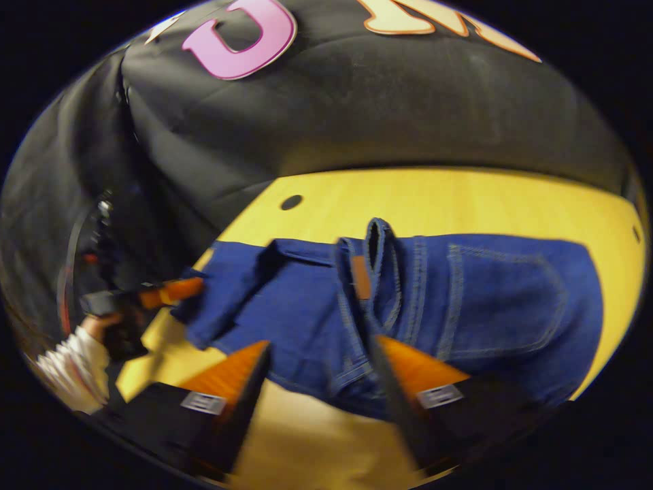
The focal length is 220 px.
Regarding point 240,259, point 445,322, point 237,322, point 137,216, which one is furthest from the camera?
point 137,216

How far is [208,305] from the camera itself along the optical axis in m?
0.272

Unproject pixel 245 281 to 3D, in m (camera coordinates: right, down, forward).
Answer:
(-0.111, 0.056, 0.282)

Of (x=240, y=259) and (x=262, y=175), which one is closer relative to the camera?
(x=240, y=259)

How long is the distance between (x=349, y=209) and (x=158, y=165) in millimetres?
718

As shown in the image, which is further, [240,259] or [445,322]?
[240,259]

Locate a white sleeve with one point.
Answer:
(75,364)

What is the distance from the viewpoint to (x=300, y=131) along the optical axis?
0.396 m

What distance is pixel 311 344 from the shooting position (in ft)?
0.632

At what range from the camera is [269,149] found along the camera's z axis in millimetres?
454

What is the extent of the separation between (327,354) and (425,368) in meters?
0.117

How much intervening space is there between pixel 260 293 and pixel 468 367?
0.808 ft

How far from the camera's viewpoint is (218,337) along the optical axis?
23.5 cm

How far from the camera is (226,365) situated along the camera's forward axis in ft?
0.307

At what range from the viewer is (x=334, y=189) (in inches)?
16.56

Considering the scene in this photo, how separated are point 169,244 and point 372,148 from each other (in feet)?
2.360

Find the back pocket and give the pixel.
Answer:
[504,306]

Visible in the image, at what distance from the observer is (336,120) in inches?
13.90

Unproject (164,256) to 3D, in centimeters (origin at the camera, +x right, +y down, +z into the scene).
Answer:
(-55.8, 4.2, 60.1)
